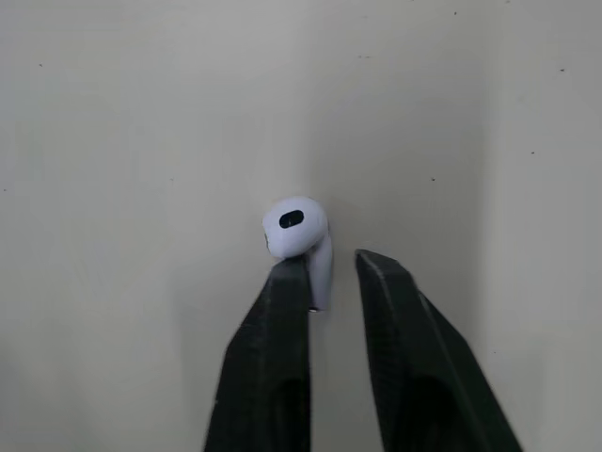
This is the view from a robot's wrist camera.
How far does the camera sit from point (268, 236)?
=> Close to 0.092 metres.
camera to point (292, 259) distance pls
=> Roughly 0.091 metres from the viewpoint.
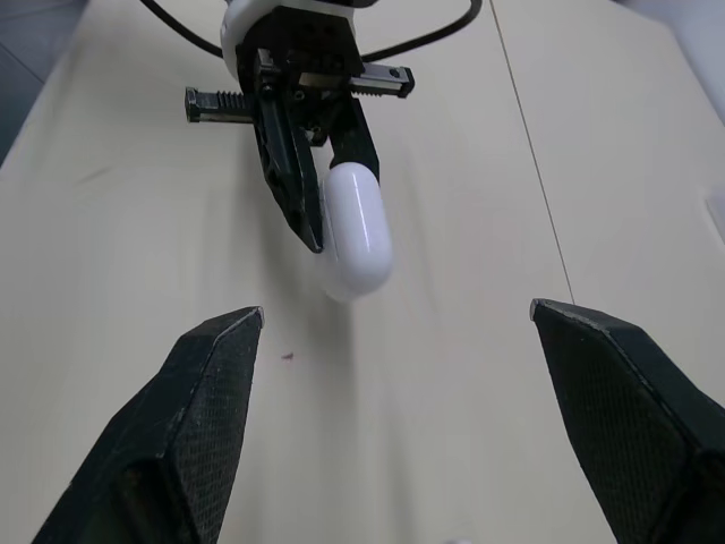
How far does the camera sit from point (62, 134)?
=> Close to 0.246 metres.
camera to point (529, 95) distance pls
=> Roughly 0.453 metres from the viewpoint.
